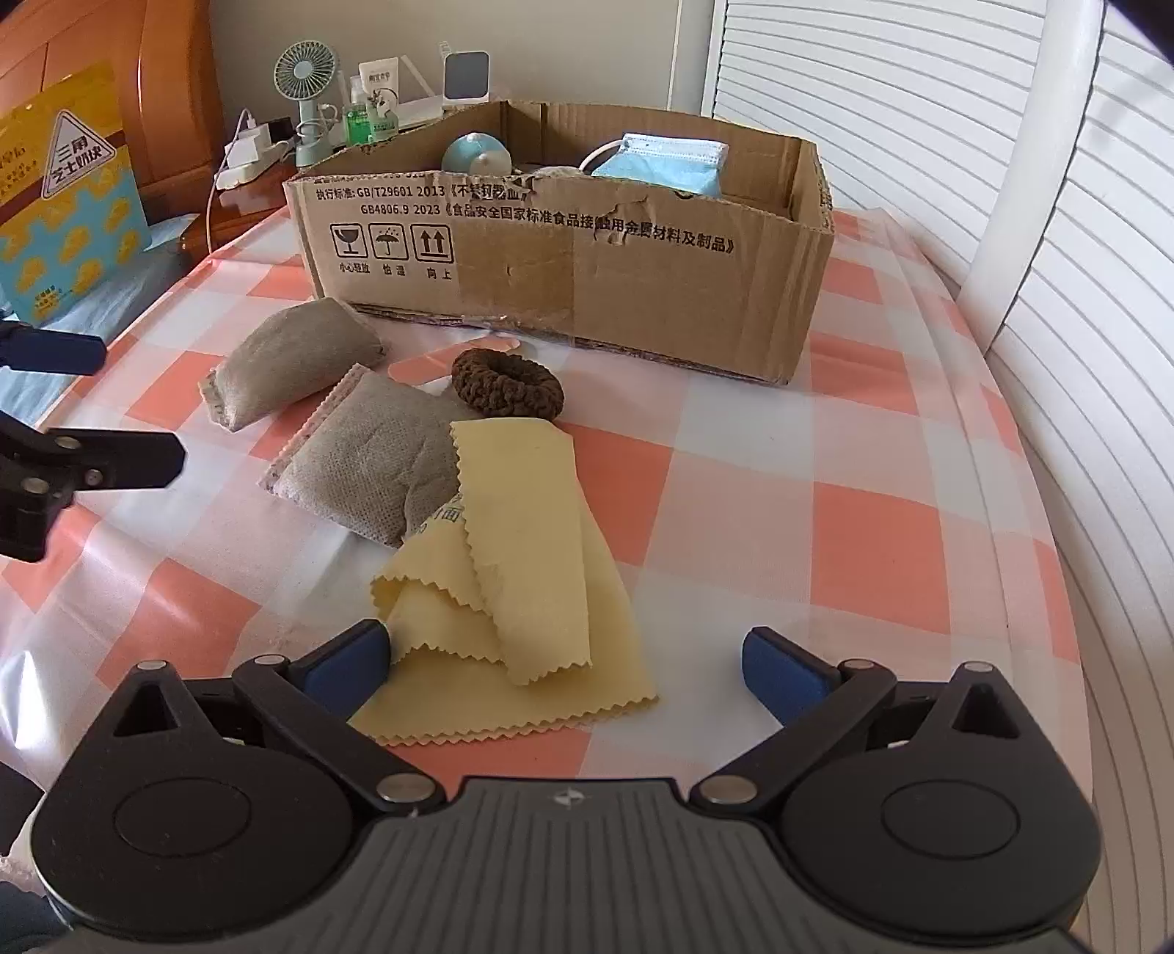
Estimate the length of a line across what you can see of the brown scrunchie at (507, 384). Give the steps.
Real size ≈ 4.1 cm
Edge pixels: (450, 381), (560, 386)
Size in the image = √((560 - 450)² + (386 - 381)²) = 110 px
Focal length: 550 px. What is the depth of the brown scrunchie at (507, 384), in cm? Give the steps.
Distance = focal length × real size / size in the image = 550 × 4.1 / 110 = 20.5 cm
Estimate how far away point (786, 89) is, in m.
0.542
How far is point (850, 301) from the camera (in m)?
0.287
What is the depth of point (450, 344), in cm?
24.7
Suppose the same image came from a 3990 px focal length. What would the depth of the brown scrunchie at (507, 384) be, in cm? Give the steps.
Distance = focal length × real size / size in the image = 3990 × 4.1 / 110 = 148.7 cm
